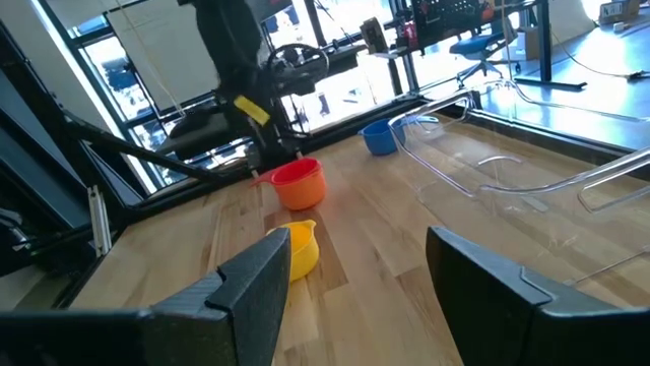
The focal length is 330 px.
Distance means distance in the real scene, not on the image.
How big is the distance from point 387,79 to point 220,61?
3.22 meters

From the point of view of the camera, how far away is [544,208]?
1.142ft

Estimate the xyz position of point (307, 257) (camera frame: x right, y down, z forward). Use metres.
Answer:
(-0.027, 0.082, 0.371)

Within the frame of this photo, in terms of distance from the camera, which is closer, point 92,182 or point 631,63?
point 92,182

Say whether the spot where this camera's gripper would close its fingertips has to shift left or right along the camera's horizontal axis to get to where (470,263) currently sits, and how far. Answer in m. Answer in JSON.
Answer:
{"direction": "right", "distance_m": 0.023}

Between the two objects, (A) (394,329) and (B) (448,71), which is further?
(B) (448,71)

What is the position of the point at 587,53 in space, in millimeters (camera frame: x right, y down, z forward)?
(2378, -1218, 3035)

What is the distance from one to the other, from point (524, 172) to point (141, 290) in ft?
1.79

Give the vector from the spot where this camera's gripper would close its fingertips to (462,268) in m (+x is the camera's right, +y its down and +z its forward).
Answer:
(0.022, 0.003, -0.027)

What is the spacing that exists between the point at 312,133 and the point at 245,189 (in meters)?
0.22

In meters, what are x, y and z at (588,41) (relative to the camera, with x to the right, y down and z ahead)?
(2.627, -1.465, 3.341)

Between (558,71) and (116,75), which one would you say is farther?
(116,75)

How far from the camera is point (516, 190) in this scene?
381 millimetres

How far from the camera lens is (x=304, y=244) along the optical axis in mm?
408

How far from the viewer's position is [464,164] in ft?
1.60

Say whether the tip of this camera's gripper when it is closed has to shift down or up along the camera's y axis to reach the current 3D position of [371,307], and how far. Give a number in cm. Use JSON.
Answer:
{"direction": "down", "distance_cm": 9.7}

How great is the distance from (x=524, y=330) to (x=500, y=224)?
0.32m

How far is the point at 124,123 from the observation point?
3471mm

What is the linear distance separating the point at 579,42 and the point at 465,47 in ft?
4.07

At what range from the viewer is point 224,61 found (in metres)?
0.40

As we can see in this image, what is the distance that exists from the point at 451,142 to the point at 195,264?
1.492 ft

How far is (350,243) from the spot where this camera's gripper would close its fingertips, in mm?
303

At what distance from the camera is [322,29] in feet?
5.37

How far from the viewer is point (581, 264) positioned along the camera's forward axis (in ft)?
0.91

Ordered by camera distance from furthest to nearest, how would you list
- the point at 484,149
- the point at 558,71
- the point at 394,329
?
the point at 558,71, the point at 484,149, the point at 394,329

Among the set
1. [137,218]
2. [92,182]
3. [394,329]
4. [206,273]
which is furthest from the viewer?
[137,218]

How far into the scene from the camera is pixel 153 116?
3488 mm
